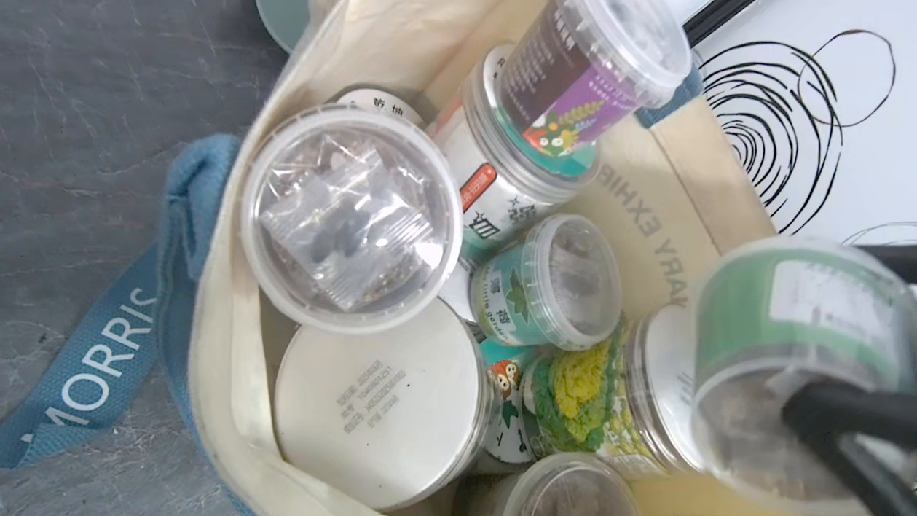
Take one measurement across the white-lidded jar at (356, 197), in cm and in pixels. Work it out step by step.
Real size ≈ 6.6 cm
Edge pixels: (324, 328), (378, 113)
Size in pixels = √((378 - 324)² + (328 - 113)²) = 222 px
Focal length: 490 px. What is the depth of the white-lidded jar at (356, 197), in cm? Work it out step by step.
Distance from the camera = focal length × real size / size in pixels = 490 × 6.6 / 222 = 14.6 cm
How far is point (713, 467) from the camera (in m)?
0.183
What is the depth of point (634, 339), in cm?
25.3
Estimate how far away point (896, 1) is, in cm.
64.6
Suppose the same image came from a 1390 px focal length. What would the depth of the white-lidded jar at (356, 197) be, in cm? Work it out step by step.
Distance from the camera = focal length × real size / size in pixels = 1390 × 6.6 / 222 = 41.3 cm
